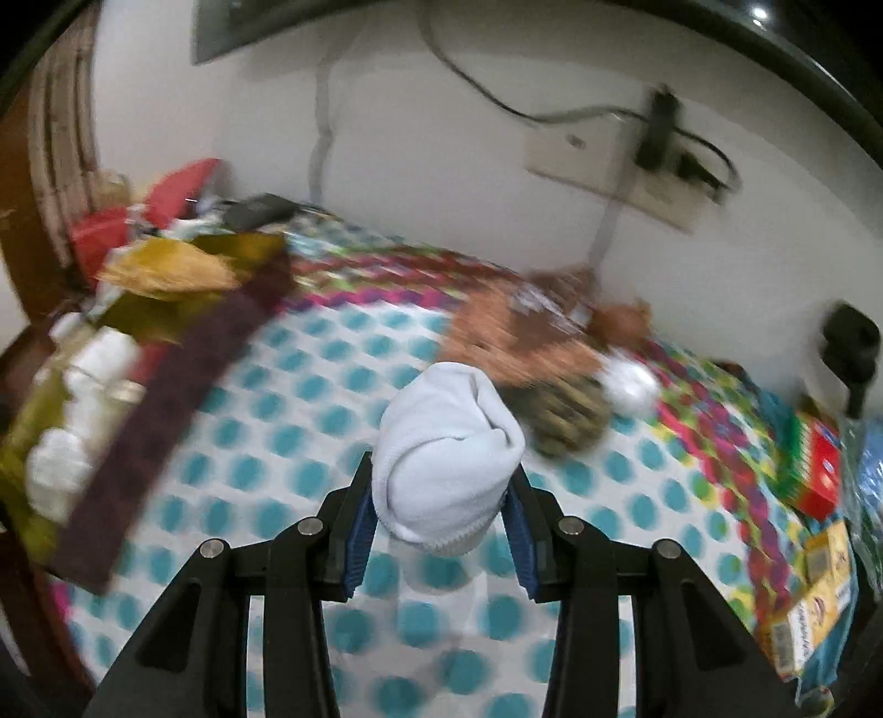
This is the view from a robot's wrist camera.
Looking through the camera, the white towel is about 9.3 centimetres away.
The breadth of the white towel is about 4.4 centimetres.
